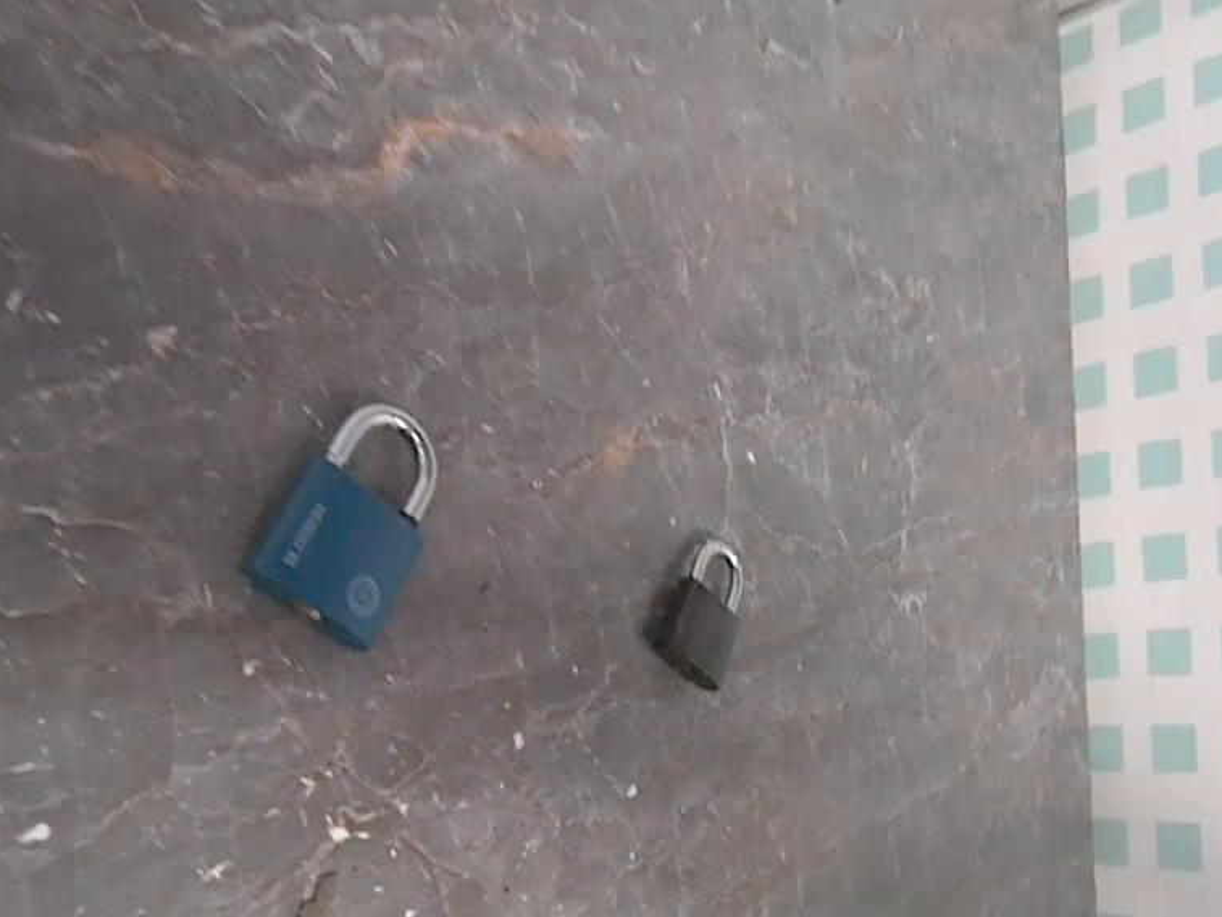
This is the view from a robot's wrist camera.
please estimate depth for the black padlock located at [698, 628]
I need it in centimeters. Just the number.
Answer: 39.9
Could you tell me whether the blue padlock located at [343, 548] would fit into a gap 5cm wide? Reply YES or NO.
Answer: YES
